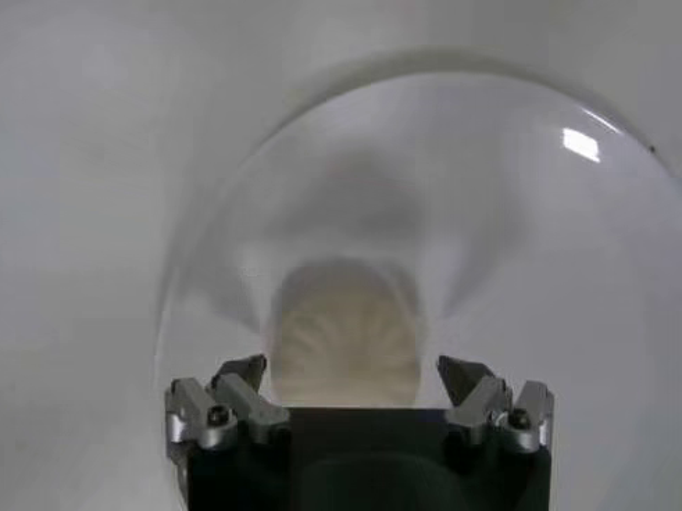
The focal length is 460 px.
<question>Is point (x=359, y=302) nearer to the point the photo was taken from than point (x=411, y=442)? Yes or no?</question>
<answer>No.</answer>
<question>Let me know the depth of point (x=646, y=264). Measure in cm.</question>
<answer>26.8 cm.</answer>
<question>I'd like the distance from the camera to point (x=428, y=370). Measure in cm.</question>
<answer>26.4 cm.</answer>
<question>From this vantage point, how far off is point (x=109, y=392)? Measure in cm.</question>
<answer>24.9 cm.</answer>
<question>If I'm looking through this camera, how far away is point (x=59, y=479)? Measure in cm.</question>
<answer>24.7 cm.</answer>
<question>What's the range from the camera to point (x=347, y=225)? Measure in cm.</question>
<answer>25.2 cm.</answer>
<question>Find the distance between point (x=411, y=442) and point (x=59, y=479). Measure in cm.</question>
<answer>21.5 cm.</answer>
